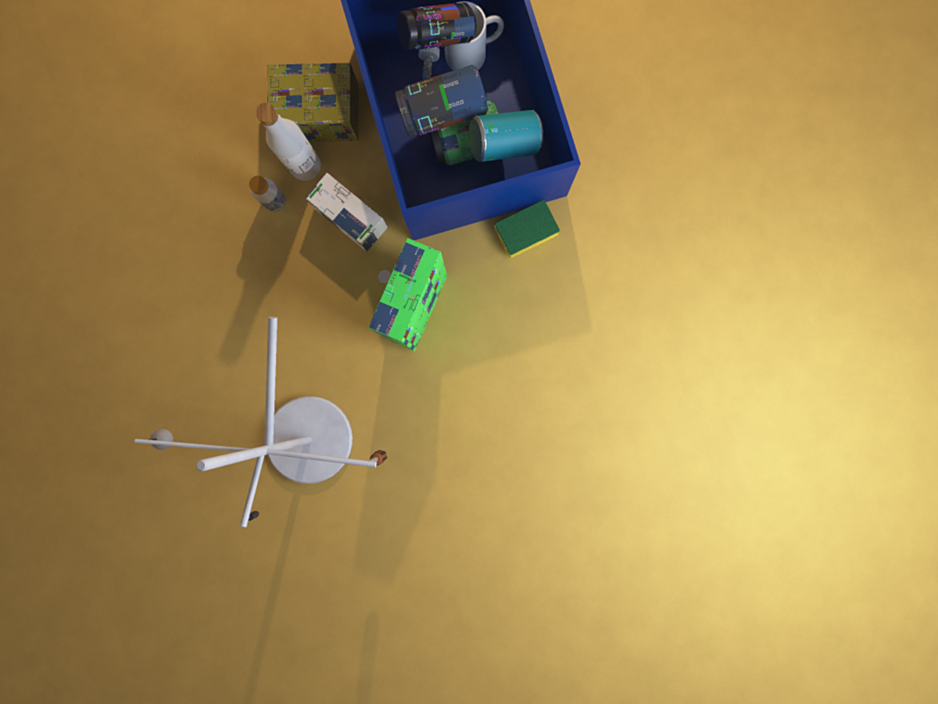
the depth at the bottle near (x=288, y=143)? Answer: 1088 mm
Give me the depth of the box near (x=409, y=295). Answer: 1015 mm
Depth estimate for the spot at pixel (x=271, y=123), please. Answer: 1024 mm
